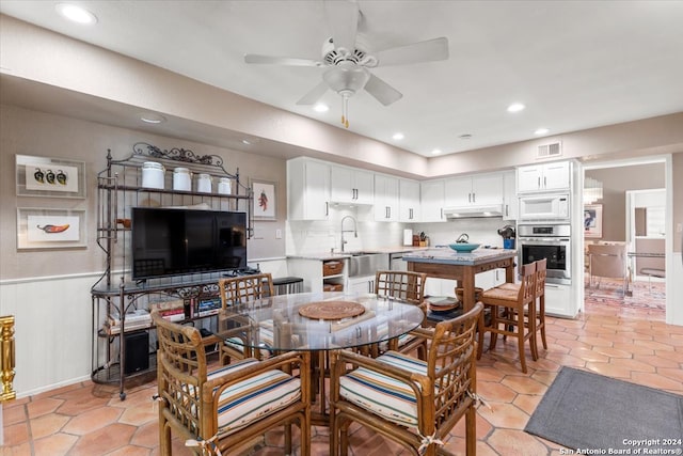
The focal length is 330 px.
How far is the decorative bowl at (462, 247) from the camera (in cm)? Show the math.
Opposite edges: (448, 245), (479, 246)
Physical size ~ 34.8 cm
Apparent size = sqrt((479 - 448)**2 + (246 - 245)**2) = 31 px
Depth = focal length * physical size / apparent size = 330 * 34.8 / 31 = 370.5 cm
